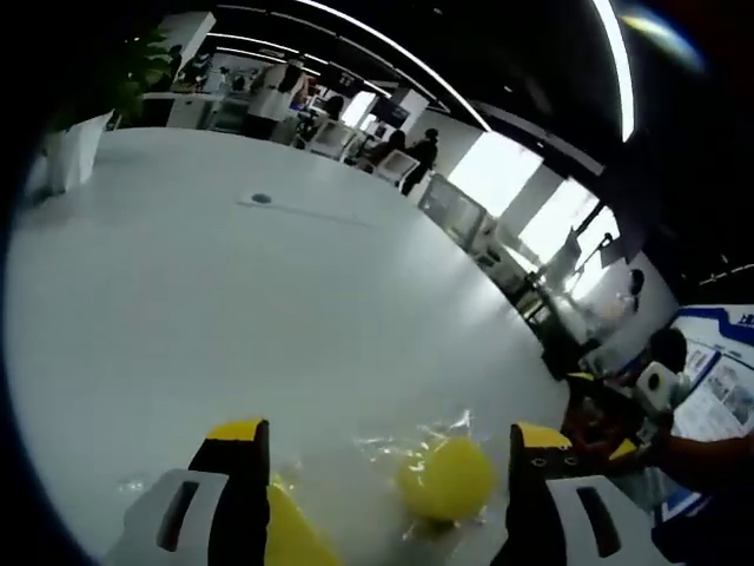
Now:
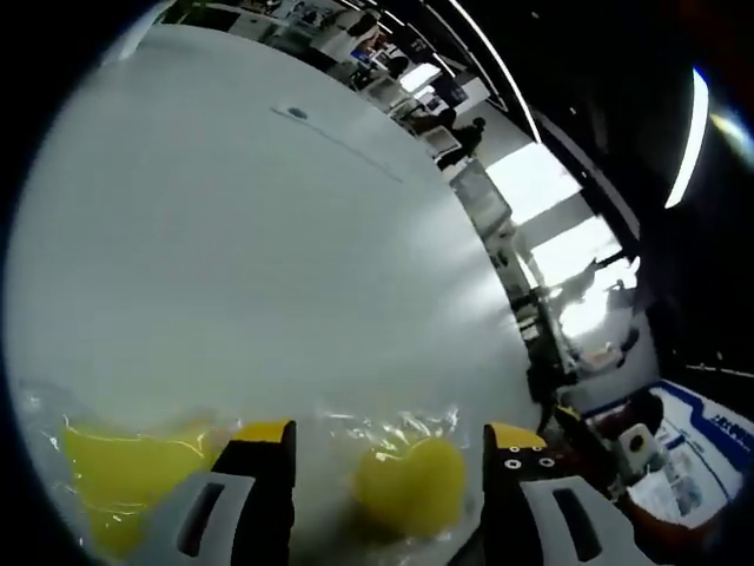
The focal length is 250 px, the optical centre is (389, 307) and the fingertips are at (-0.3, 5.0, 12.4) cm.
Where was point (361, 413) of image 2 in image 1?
[386, 434]
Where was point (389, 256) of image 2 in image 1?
[380, 298]
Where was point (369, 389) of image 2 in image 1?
[389, 414]
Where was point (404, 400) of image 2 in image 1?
[425, 413]
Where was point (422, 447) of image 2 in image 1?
[443, 449]
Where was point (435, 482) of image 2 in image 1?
[458, 473]
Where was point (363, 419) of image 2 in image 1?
[388, 438]
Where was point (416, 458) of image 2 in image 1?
[439, 459]
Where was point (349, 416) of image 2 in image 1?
[379, 439]
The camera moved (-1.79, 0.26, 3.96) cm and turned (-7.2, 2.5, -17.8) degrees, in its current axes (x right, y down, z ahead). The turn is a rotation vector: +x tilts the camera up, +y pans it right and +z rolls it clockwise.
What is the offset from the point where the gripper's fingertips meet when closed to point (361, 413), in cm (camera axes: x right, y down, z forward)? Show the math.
In image 1: (386, 434)
Lens distortion: too large to triangulate
Estimated depth ≈ 16.6 cm
Right of the camera ≈ -2.1 cm
Down from the camera ≈ 7.5 cm
Offset = (right, down, depth) − fingertips = (-2.1, 7.5, 16.6) − (-0.3, 5.0, 12.4) = (-1.8, 2.5, 4.2) cm
Between the fingers? no
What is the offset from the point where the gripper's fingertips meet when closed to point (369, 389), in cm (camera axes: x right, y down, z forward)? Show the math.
In image 1: (389, 414)
Lens distortion: too large to triangulate
Estimated depth ≈ 18.2 cm
Right of the camera ≈ -1.6 cm
Down from the camera ≈ 6.2 cm
Offset = (right, down, depth) − fingertips = (-1.6, 6.2, 18.2) − (-0.3, 5.0, 12.4) = (-1.3, 1.2, 5.8) cm
Between the fingers? no
